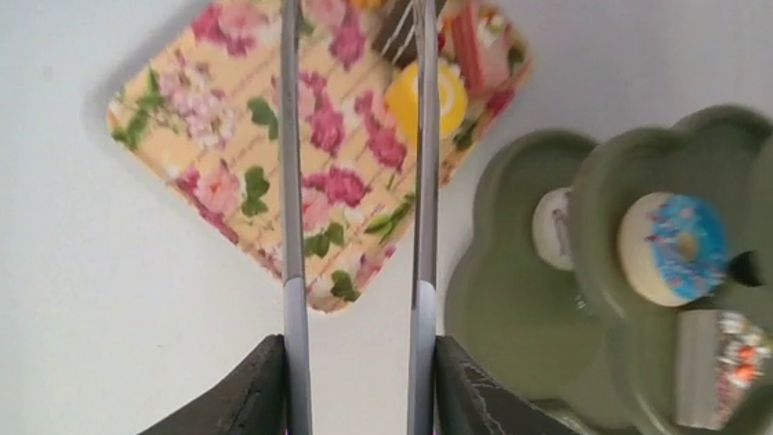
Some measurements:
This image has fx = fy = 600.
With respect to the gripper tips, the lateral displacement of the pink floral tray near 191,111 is 12.2 cm to the left.
